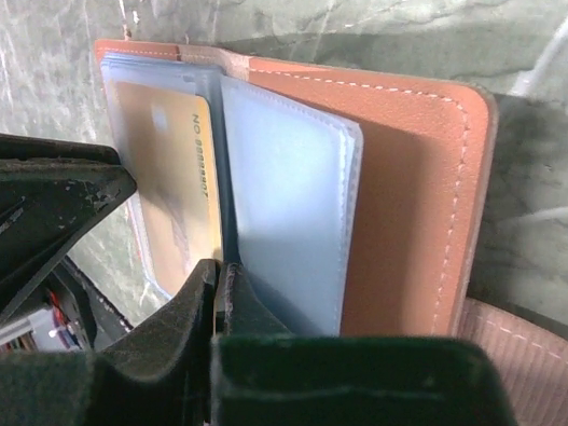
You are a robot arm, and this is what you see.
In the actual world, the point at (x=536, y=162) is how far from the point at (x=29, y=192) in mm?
Roughly 139 mm.
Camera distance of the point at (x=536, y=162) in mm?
Roughly 83 mm.
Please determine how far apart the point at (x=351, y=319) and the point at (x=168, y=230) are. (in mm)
Roughly 80 mm.
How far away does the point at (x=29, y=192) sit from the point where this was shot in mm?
Roughly 145 mm.
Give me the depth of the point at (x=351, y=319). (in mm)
Roughly 114 mm.
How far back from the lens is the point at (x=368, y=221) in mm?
Roughly 101 mm.
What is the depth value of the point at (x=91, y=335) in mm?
Roughly 368 mm.
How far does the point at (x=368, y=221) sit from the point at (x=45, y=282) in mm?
Roughly 376 mm.
